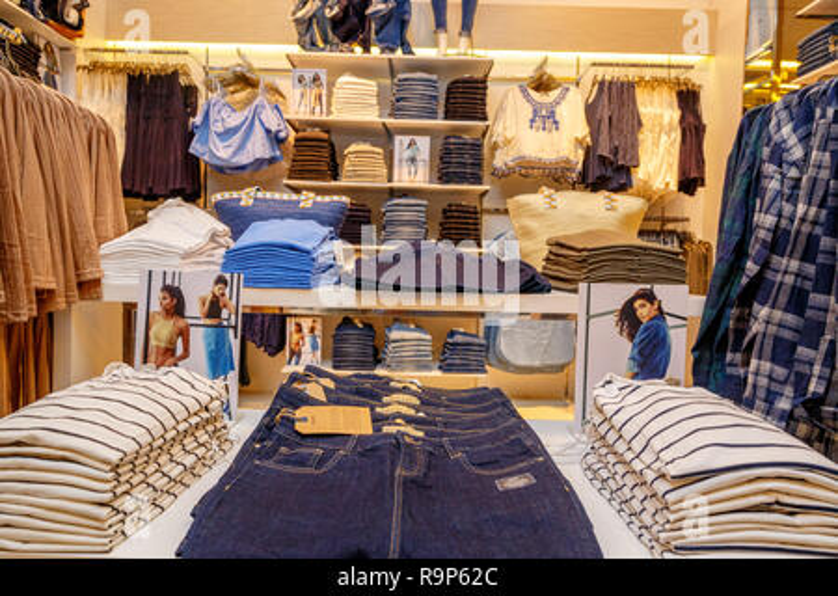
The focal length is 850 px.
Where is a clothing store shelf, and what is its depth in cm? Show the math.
Location: (399, 300)
Edge pixels: (103, 295), (701, 306)
Size in pixels = sqrt((701 - 103)^2 + (306 - 295)^2) = 598 px
Real size ≈ 138.7 cm
Depth = focal length * real size / size in pixels = 850 * 138.7 / 598 = 197.1 cm
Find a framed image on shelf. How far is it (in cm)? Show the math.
Location: (192, 325)
Edge pixels: (153, 270), (237, 406)
Size in pixels = sqrt((237 - 153)^2 + (406 - 270)^2) = 160 px
Real size ≈ 35.4 cm
Depth = focal length * real size / size in pixels = 850 * 35.4 / 160 = 188.1 cm
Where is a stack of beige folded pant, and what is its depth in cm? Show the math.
Location: (609, 259)
Edge pixels: (544, 259), (686, 265)
Size in pixels = sqrt((686 - 544)^2 + (265 - 259)^2) = 142 px
Real size ≈ 34.0 cm
Depth = focal length * real size / size in pixels = 850 * 34.0 / 142 = 203.5 cm
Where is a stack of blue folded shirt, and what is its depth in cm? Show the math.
Location: (283, 256)
Edge pixels: (224, 256), (334, 254)
Size in pixels = sqrt((334 - 224)^2 + (256 - 254)^2) = 110 px
Real size ≈ 26.4 cm
Depth = focal length * real size / size in pixels = 850 * 26.4 / 110 = 204.0 cm
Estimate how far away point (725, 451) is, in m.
1.34
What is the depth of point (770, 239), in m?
1.95
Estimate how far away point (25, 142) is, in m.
2.46
